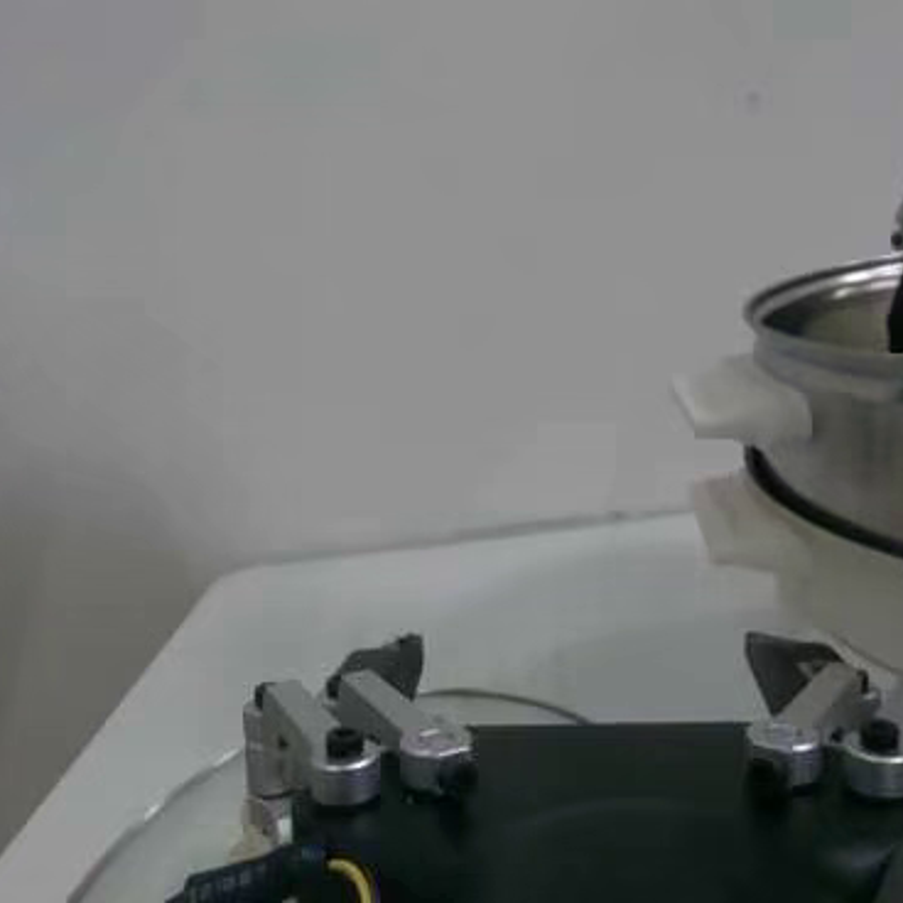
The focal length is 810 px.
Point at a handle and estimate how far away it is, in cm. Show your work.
Position in the image: (742, 406)
Edges: (678, 401), (808, 401)
Size in pixels = 808 - 678 = 130 px
True size ≈ 5.4 cm
Depth = focal length × true size / size in pixels = 810 × 5.4 / 130 = 33.6 cm
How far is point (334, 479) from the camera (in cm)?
69.2
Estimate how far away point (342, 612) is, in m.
0.606
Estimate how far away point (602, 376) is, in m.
0.665
